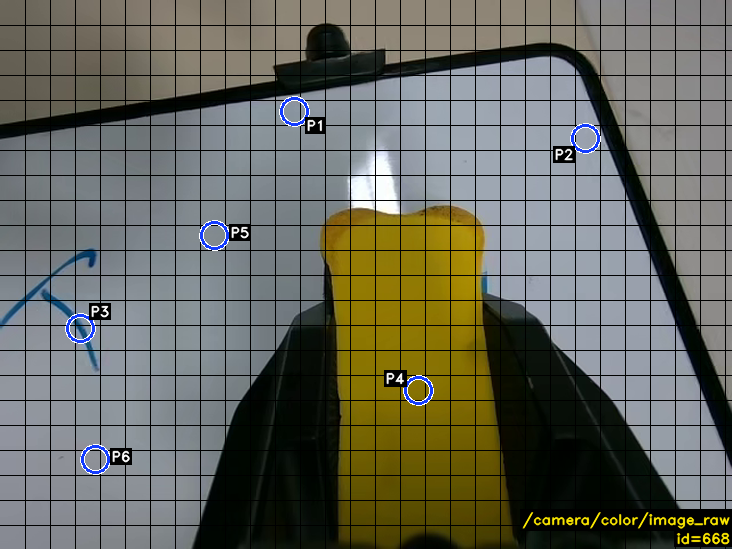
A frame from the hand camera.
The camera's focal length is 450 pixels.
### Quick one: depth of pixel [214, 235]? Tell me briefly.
Depth: 12.2 centimetres.

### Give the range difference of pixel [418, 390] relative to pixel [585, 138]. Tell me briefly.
I'd say -5.5 centimetres.

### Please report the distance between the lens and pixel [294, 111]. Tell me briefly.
Around 13.1 centimetres.

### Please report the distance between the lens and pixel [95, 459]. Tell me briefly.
About 10.9 centimetres.

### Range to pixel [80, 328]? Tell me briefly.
Roughly 11.7 centimetres.

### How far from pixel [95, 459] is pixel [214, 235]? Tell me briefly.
Best guess: 6.3 centimetres.

